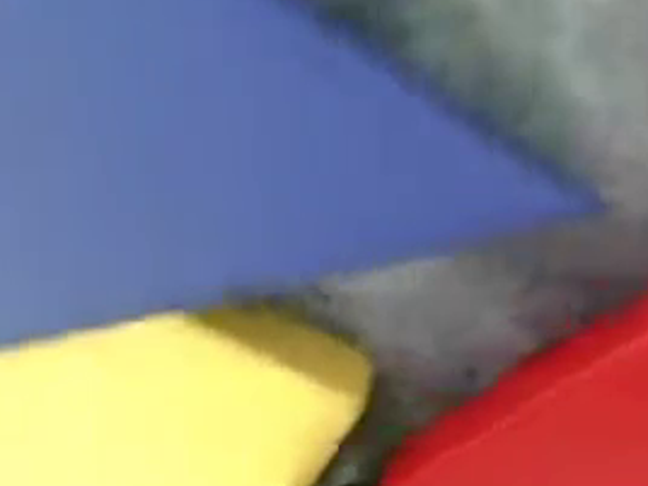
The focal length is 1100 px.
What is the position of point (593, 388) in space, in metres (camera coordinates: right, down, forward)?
(0.025, 0.014, 0.100)

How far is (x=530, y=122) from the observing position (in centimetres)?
9.3

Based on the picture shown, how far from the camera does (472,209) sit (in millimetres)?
94

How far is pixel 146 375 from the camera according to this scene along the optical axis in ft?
0.353

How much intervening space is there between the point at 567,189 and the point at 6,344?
5.5 centimetres

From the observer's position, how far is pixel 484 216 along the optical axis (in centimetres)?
9.5

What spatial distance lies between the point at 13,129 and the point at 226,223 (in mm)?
19

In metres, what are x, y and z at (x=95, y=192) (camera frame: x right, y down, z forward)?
(-0.020, -0.004, 0.099)

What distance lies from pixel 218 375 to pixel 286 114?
0.027m

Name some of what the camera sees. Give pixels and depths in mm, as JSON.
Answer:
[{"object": "dark blue triangle", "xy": [165, 163], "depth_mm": 97}]

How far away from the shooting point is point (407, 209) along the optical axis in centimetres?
9.5

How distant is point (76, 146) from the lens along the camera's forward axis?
98 mm

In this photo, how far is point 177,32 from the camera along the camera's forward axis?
92 mm

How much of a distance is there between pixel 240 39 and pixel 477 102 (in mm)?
20

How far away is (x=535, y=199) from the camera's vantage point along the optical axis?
0.093m
